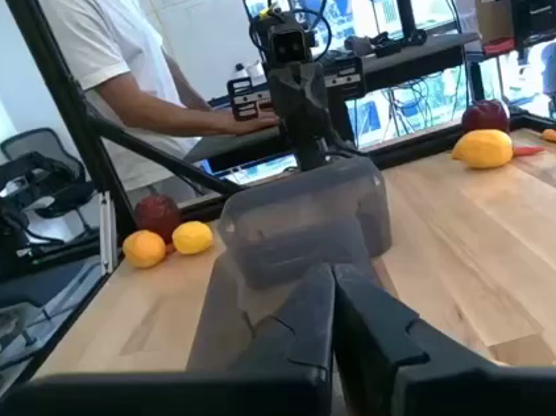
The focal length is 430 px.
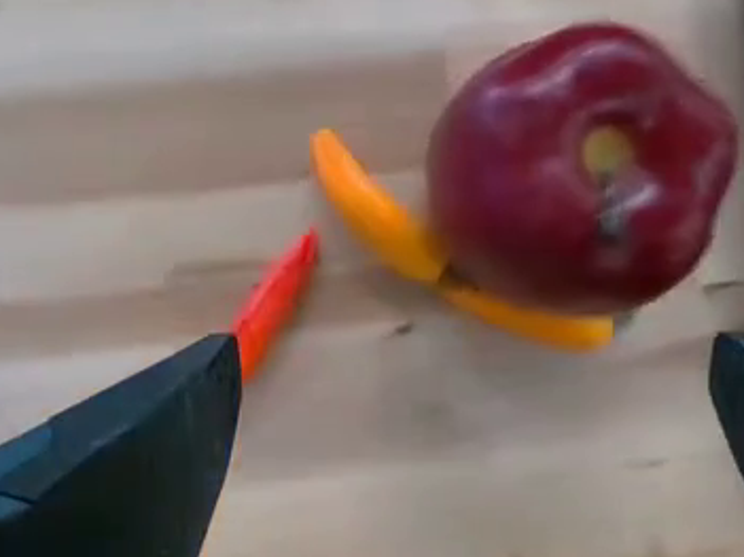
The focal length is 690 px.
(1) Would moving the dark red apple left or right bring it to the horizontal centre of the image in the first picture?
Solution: Left
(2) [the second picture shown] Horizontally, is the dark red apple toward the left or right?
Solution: Right
